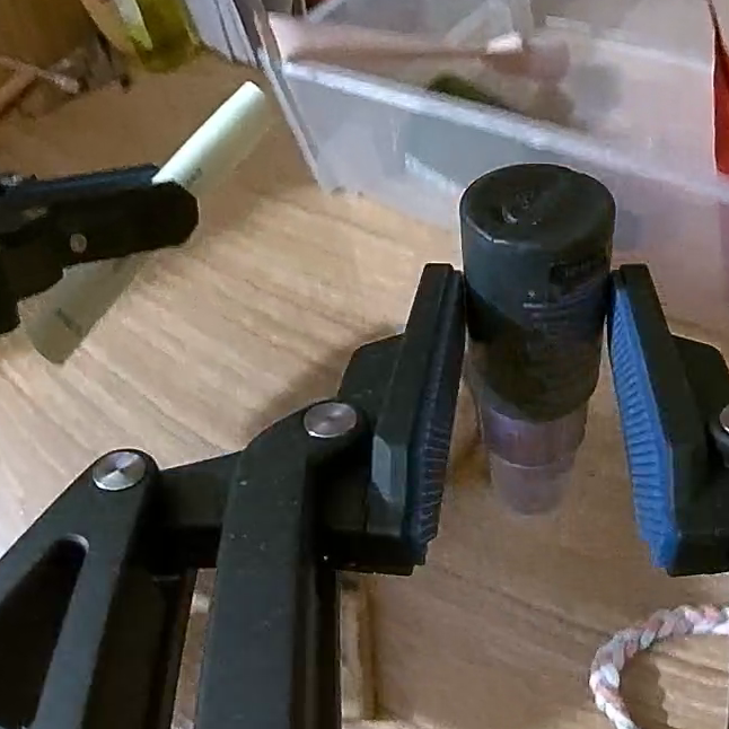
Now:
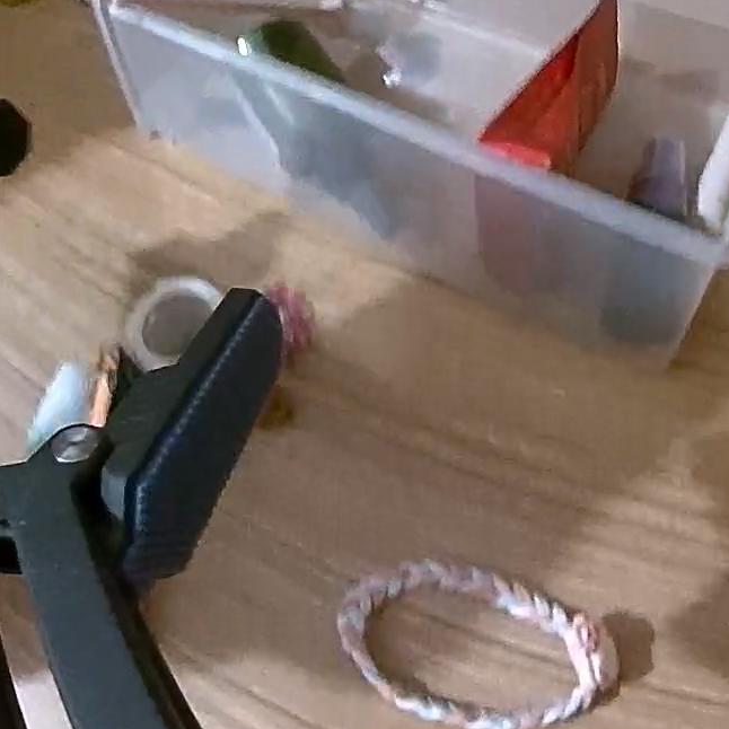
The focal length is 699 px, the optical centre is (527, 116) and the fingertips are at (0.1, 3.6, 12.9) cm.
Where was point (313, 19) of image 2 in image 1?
[487, 60]
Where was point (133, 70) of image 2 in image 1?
[310, 126]
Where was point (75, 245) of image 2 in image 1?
[264, 311]
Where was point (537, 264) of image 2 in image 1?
out of view
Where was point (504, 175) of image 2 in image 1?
[728, 197]
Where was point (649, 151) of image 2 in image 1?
out of view
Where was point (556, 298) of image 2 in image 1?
out of view
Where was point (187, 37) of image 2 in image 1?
[368, 87]
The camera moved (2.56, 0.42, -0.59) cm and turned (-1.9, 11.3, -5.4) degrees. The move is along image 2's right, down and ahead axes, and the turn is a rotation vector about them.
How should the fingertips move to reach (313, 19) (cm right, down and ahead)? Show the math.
Match in image 1: (487, 60)
Lens distortion: too large to triangulate
Depth by eye: about 29.9 cm
Right of the camera: about -9.5 cm
Down from the camera: about -4.3 cm
From the fingertips = (right, down, depth) - fingertips = (-9.5, -4.3, 29.9) - (0.1, 3.6, 12.9) = (-9.6, -7.9, 17.0) cm
Between the fingers? no
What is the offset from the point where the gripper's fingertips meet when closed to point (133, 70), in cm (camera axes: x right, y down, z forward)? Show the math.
Match in image 1: (310, 126)
Lens distortion: too large to triangulate
Depth by eye: about 26.4 cm
Right of the camera: about -16.8 cm
Down from the camera: about -2.0 cm
From the fingertips = (right, down, depth) - fingertips = (-16.8, -2.0, 26.4) - (0.1, 3.6, 12.9) = (-16.9, -5.6, 13.5) cm
Between the fingers? no
